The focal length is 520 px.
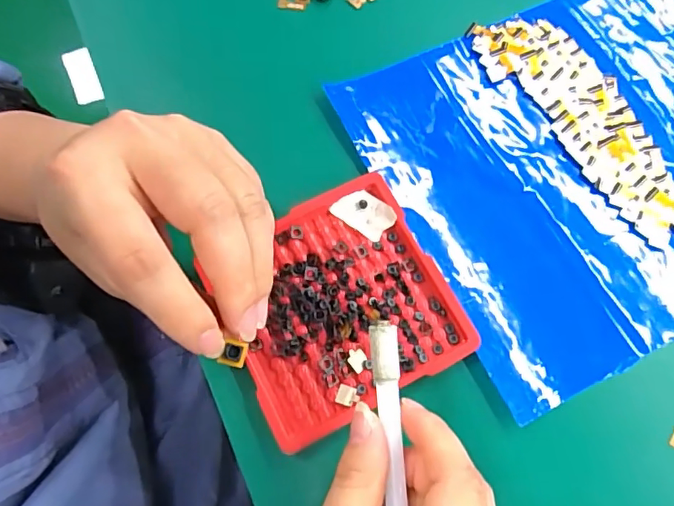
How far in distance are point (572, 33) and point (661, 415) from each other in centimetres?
21.2

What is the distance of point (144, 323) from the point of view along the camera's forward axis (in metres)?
0.308

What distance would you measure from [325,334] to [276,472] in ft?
0.206

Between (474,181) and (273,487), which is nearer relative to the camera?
(273,487)

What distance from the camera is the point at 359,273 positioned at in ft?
0.822

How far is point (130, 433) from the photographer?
277 mm

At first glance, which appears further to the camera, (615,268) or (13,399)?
(615,268)

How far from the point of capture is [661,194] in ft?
0.834

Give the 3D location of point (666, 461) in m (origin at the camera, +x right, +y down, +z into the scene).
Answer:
(0.145, 0.092, 0.218)

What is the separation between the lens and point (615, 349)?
23.6 centimetres

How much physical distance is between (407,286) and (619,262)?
0.108 metres

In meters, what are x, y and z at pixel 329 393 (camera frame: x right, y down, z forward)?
(-0.003, 0.063, 0.232)

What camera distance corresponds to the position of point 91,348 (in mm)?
281

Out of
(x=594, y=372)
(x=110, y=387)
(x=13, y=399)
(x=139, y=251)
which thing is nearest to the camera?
(x=139, y=251)

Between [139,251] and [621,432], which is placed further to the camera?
[621,432]

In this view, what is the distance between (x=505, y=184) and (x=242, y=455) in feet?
0.606

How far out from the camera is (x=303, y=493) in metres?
0.225

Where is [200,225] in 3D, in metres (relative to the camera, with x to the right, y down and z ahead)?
(-0.043, -0.009, 0.166)

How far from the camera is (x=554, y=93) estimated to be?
276 mm

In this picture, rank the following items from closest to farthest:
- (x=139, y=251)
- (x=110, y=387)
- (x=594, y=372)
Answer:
(x=139, y=251) < (x=594, y=372) < (x=110, y=387)

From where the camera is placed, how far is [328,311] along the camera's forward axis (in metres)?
0.242

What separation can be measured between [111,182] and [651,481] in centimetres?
24.5

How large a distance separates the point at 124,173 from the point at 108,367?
0.482ft
